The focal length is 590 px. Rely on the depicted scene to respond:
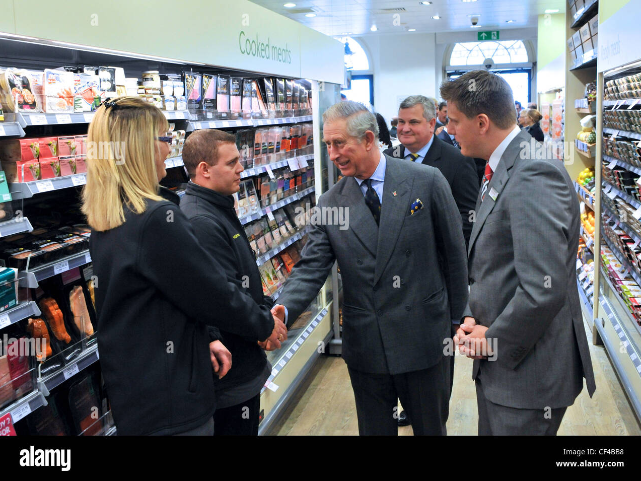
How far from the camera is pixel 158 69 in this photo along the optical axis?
10.3 ft

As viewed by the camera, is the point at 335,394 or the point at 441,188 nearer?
the point at 441,188

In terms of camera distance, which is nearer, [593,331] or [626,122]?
[626,122]

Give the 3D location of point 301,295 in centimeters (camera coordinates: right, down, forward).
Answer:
(-8, 23, 246)

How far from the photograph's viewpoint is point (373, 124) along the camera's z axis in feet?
7.84

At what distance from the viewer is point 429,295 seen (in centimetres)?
242

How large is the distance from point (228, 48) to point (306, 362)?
228 cm

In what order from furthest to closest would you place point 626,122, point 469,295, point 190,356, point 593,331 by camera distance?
point 593,331 > point 626,122 > point 469,295 > point 190,356

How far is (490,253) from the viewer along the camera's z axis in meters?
1.86

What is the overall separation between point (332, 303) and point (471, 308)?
310 centimetres

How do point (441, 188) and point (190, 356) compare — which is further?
point (441, 188)

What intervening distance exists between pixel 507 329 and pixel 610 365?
3.41 m

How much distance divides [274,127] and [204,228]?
2.16 metres

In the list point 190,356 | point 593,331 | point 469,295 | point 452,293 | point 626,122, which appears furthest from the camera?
point 593,331

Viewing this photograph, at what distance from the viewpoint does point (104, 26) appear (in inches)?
86.7

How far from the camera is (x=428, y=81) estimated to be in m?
18.6

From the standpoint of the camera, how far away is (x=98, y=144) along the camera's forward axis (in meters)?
1.63

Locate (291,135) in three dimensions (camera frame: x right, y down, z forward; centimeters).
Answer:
(-22, -80, 452)

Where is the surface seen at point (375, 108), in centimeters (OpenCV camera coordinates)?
(178, -430, 1928)

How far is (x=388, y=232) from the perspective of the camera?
234cm

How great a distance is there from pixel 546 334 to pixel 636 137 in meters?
2.82

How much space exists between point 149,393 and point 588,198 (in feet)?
17.5

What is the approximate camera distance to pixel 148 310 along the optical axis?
5.44ft
